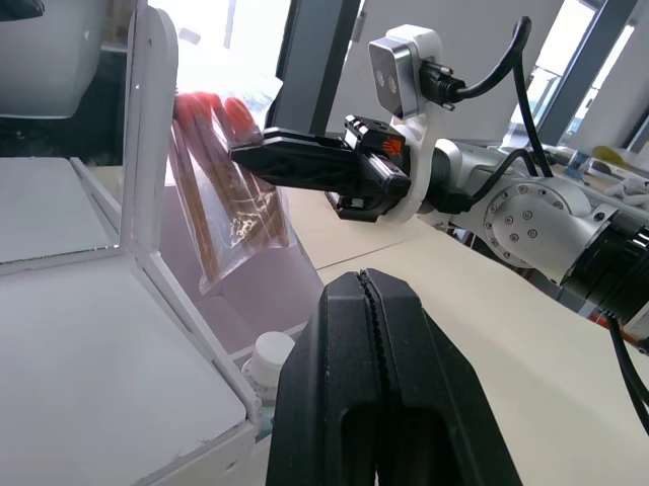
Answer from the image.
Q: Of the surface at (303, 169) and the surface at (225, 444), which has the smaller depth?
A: The surface at (225, 444)
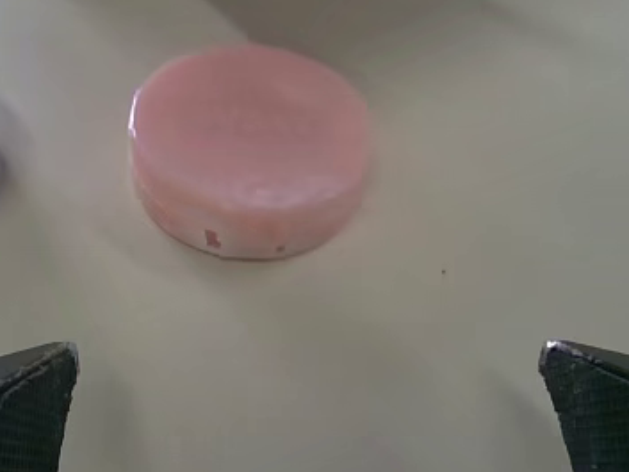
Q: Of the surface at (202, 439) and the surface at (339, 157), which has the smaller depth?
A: The surface at (202, 439)
